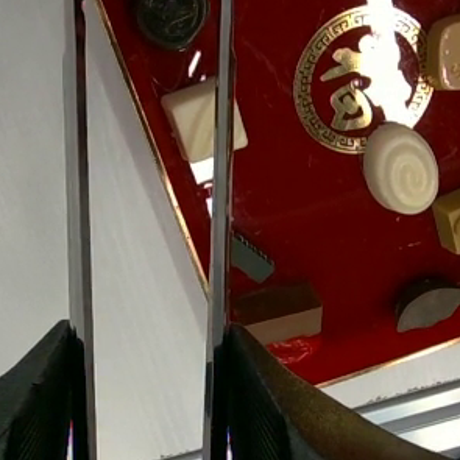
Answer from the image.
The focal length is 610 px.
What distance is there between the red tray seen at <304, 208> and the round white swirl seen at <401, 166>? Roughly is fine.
Best guess: 0.04 m.
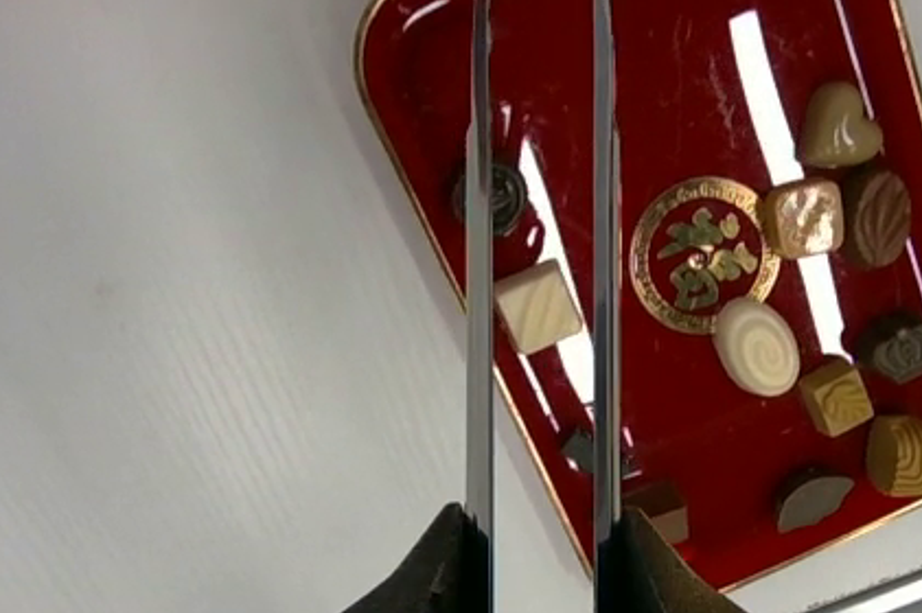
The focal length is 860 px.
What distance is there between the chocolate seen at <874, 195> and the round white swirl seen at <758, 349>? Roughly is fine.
Best guess: 0.06 m.
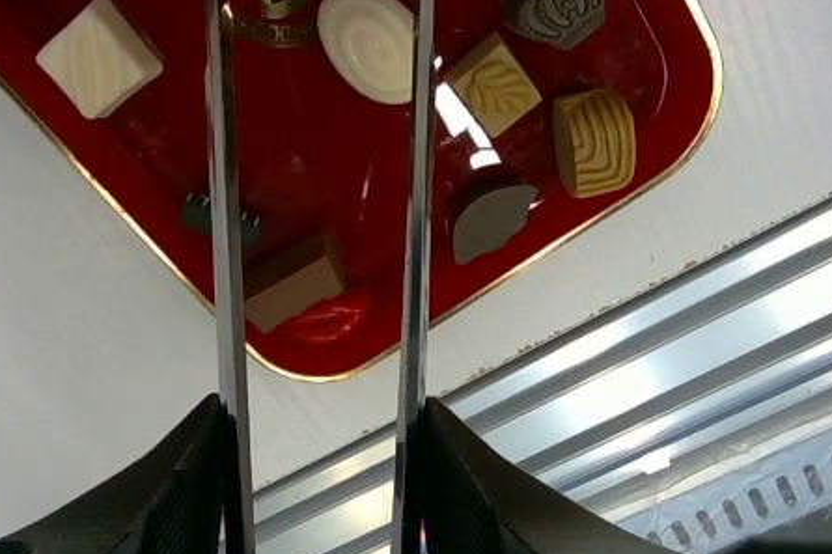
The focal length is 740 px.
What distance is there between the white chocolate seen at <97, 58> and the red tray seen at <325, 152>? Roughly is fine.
Best guess: 0.07 m.
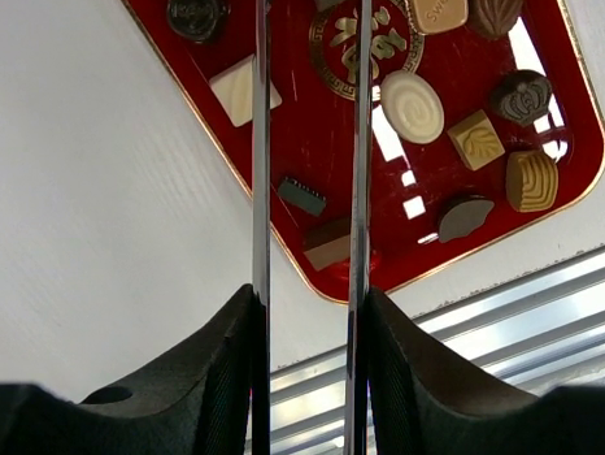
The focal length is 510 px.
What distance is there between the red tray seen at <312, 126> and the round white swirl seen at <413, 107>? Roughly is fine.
Best guess: 0.05 m.
